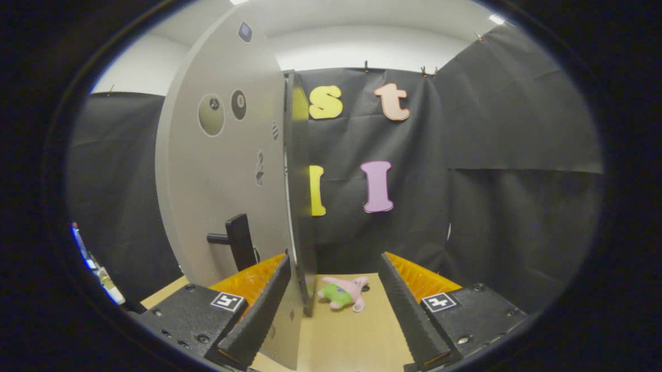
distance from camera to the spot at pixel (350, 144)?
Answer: Approximately 36.3 inches.
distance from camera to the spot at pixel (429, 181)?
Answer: Approximately 35.2 inches.
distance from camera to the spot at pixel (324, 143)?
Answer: Approximately 36.2 inches.
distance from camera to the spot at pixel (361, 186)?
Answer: Approximately 36.6 inches.
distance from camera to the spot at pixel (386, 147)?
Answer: Approximately 35.8 inches.
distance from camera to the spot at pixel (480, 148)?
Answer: Approximately 26.1 inches.
